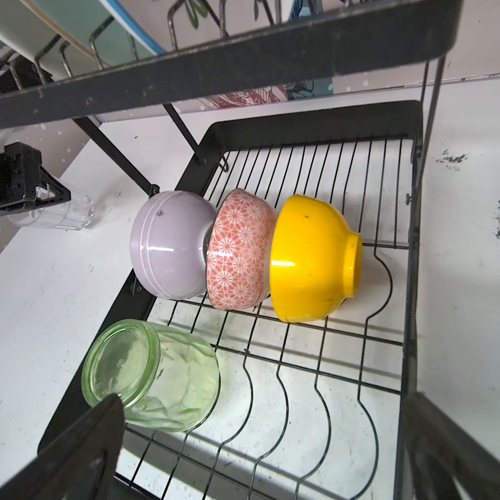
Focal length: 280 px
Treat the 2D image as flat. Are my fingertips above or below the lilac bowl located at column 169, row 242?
Below.
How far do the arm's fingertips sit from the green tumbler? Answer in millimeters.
141 millimeters.
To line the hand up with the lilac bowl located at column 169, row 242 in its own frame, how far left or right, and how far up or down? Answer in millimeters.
Left: 86 millimeters; down: 28 millimeters.
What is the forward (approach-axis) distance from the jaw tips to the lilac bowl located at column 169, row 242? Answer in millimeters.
175 millimeters.
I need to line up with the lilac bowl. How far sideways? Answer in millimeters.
Left: 86 millimeters.
